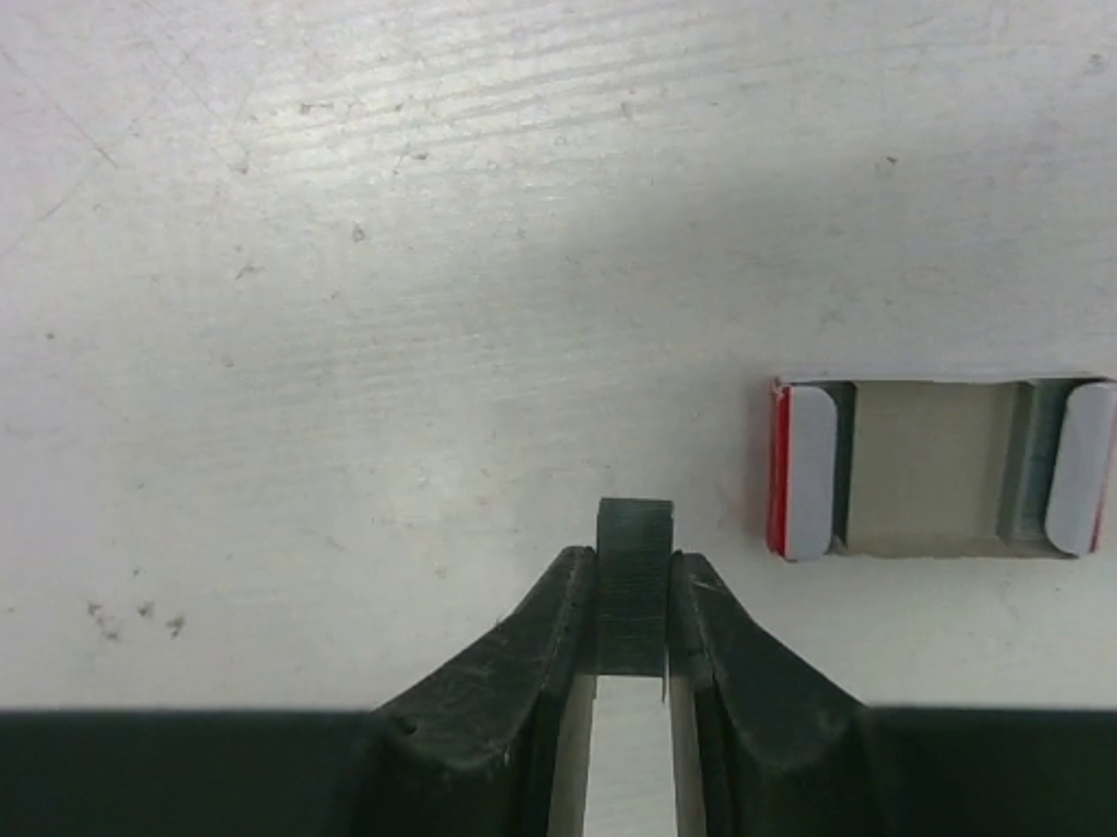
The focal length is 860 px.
Measured along its longest side, the box at (x=888, y=466) is about 7cm.
The estimated depth of the box at (x=888, y=466) from the camera is 19cm.
The box at (x=888, y=466) is roughly 4cm across.
